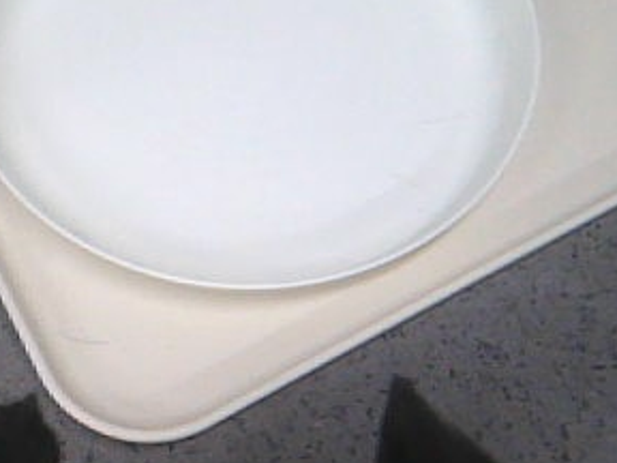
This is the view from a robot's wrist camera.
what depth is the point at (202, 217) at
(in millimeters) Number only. 321
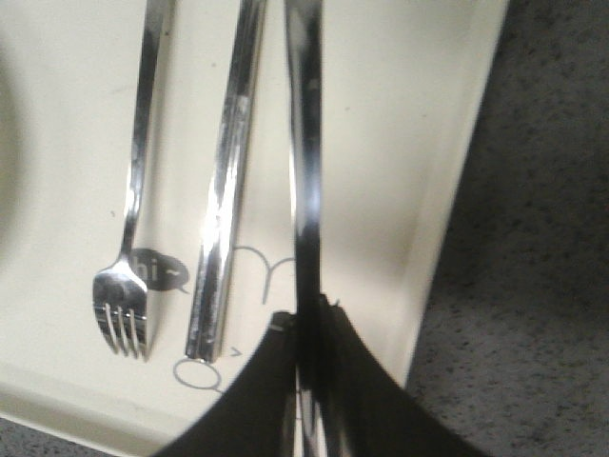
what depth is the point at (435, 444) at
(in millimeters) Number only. 62
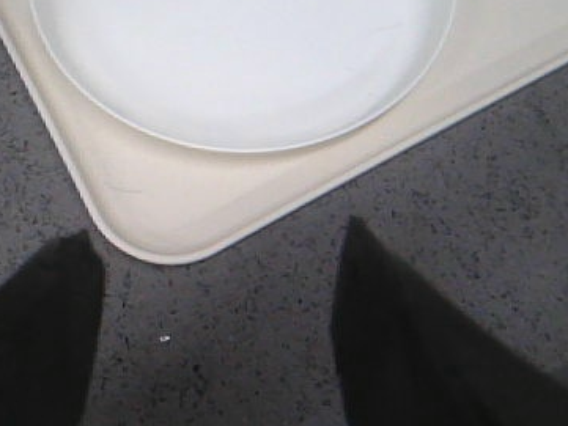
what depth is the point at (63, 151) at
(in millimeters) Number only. 296
